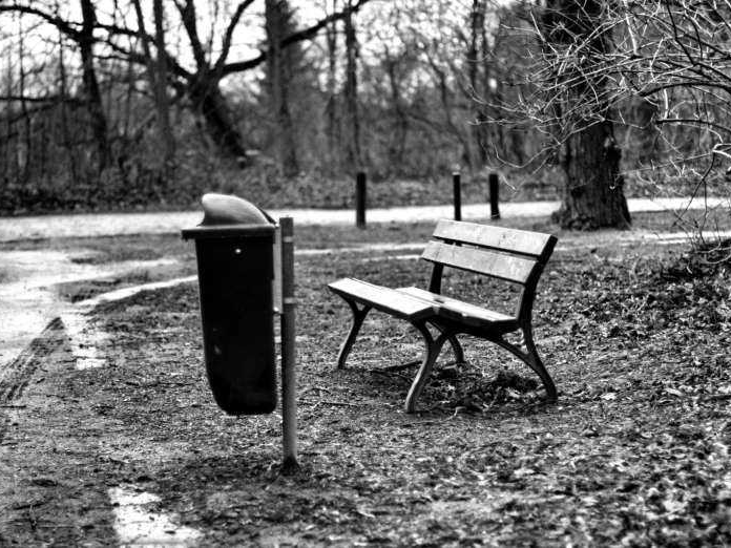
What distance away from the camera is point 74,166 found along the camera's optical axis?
21700mm

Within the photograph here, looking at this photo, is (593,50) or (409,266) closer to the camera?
(593,50)

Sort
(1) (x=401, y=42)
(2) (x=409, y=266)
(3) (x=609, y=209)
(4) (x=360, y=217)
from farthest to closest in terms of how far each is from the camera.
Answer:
(1) (x=401, y=42)
(4) (x=360, y=217)
(3) (x=609, y=209)
(2) (x=409, y=266)

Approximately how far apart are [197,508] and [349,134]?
80.1 feet

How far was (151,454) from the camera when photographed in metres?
4.67

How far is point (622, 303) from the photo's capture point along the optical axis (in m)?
7.61

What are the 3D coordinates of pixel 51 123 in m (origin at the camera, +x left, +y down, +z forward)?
(7.00, -3.36, 21.70)

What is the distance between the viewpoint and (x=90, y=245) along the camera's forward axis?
48.2 feet

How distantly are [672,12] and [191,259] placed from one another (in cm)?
783

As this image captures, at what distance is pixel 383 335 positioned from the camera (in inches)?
310

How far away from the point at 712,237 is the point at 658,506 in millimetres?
6476

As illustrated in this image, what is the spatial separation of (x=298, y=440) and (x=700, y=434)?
6.18ft

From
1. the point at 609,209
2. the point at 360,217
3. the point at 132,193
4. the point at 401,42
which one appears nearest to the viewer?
the point at 609,209

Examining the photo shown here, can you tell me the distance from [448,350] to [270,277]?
318 centimetres

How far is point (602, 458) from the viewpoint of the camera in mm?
4214

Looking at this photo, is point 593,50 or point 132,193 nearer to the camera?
point 593,50

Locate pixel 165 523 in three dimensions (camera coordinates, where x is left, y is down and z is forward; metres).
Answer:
(0.77, 0.96, 3.73)

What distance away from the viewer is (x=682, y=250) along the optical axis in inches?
398

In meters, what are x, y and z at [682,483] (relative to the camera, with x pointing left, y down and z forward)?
(-1.24, 0.82, 3.82)

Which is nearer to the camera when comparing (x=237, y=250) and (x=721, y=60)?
(x=237, y=250)

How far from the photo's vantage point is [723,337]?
20.4 ft

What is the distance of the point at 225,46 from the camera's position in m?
23.7

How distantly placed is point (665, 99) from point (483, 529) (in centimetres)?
414
